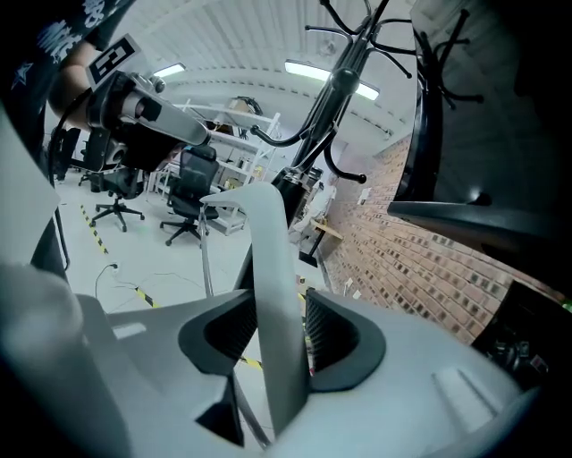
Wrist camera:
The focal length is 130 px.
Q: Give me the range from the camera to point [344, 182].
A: about 301.5 centimeters
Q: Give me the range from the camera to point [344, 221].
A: about 230.6 centimeters
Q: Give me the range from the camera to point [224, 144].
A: about 222.8 centimeters
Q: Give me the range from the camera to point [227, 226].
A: about 195.4 centimeters
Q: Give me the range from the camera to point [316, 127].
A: about 17.3 centimeters
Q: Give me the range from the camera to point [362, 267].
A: about 125.2 centimeters
